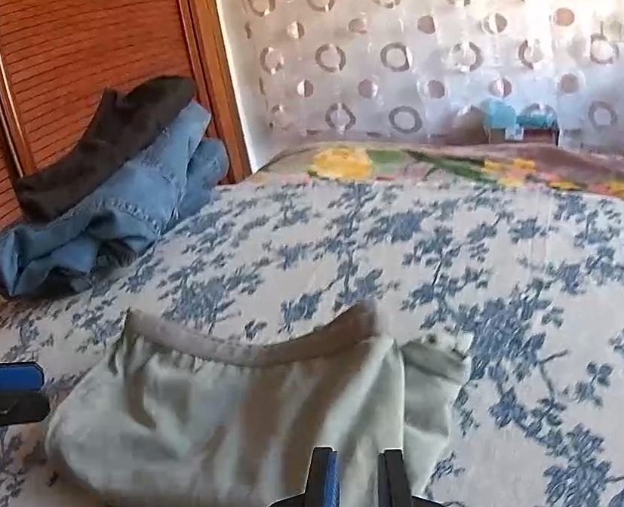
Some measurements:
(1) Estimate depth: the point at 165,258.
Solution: 0.47 m.
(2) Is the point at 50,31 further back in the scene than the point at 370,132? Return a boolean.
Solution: False
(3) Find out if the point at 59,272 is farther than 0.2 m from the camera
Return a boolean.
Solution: True
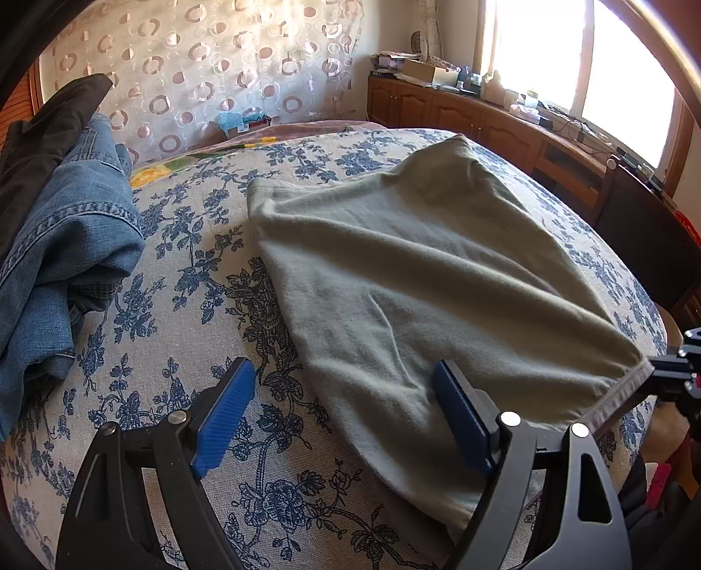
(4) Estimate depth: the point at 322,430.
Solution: 0.11 m.
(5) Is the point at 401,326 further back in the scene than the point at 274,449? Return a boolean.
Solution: True
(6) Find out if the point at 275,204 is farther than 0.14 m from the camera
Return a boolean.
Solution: True
